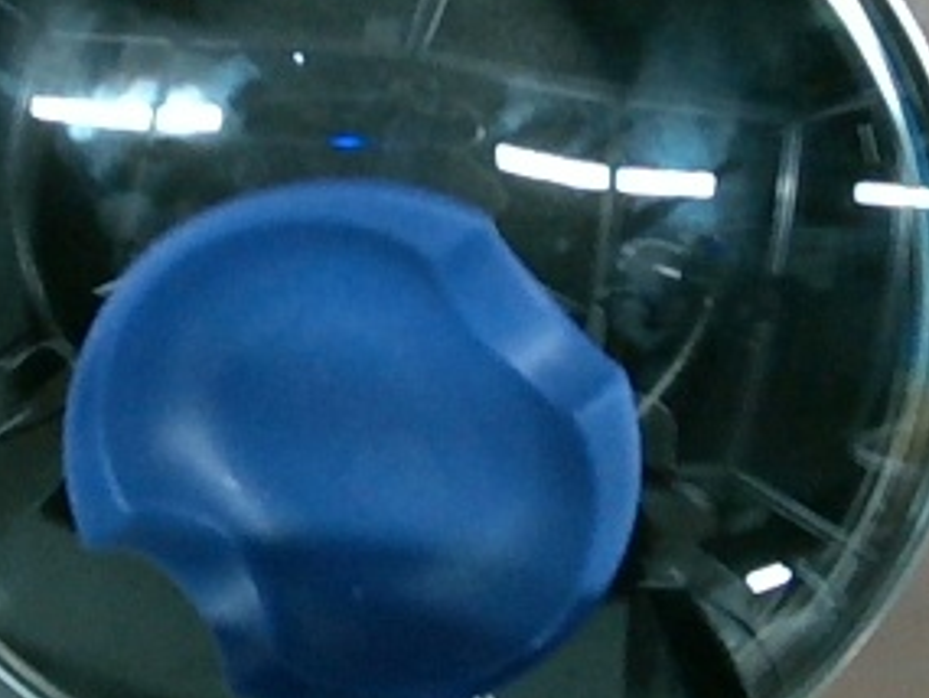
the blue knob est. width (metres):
0.060
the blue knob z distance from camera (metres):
0.134
